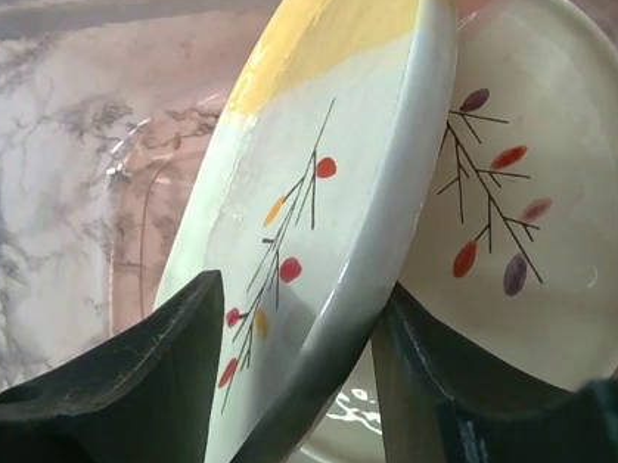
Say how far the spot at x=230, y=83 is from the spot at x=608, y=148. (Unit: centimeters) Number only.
25.1
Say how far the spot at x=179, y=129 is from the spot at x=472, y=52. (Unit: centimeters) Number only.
24.0
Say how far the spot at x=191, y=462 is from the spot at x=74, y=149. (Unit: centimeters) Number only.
41.5
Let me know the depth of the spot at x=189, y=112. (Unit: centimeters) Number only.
39.5
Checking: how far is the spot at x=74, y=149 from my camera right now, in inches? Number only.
18.7
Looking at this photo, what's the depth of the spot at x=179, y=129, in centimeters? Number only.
40.0
